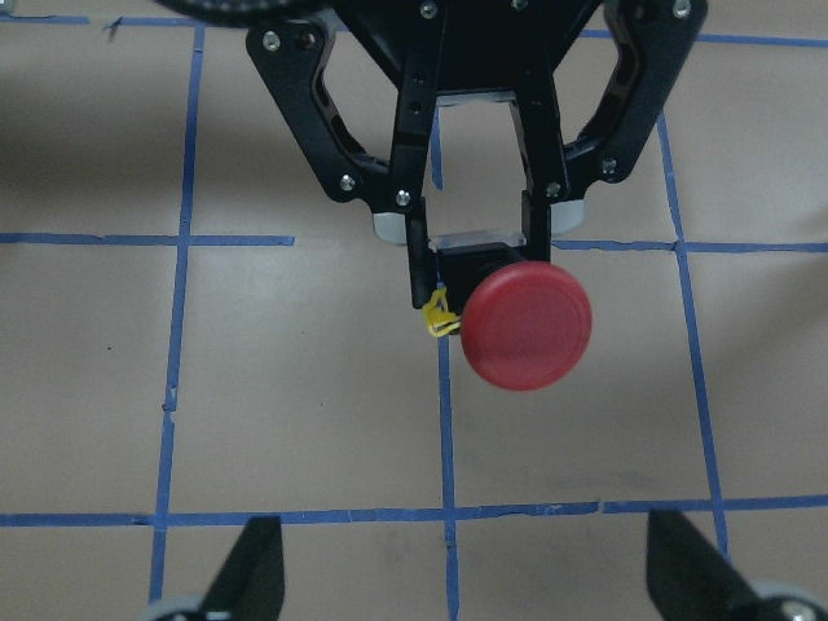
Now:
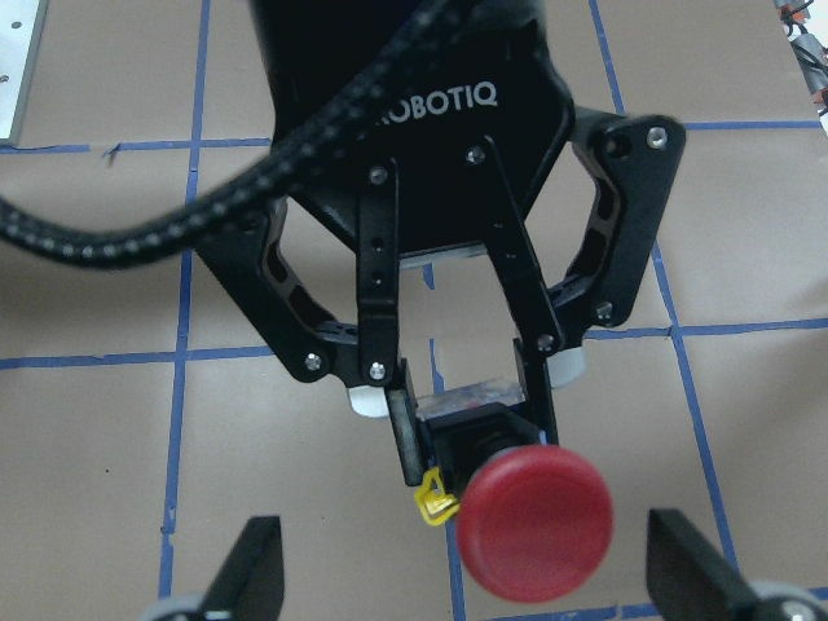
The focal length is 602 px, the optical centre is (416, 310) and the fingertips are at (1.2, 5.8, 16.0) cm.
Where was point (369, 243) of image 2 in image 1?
[412, 75]
